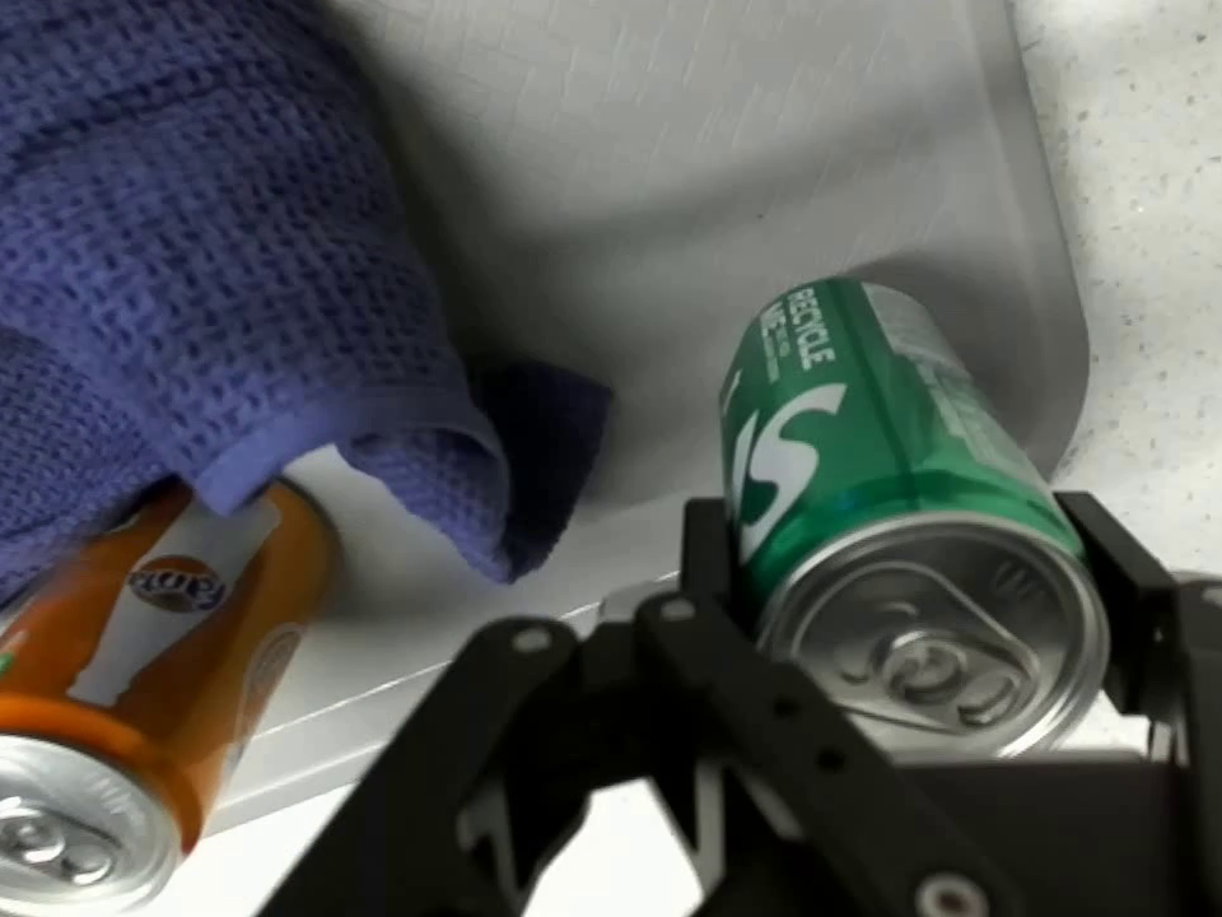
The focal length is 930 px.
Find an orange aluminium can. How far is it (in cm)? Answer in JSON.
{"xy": [69, 755], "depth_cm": 17.4}
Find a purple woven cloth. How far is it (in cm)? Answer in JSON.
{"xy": [171, 322], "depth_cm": 14.7}
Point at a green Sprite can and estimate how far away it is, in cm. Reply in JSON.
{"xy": [912, 555], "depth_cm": 13.4}
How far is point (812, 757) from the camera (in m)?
0.085
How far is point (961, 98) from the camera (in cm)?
22.2
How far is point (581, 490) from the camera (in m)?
0.258
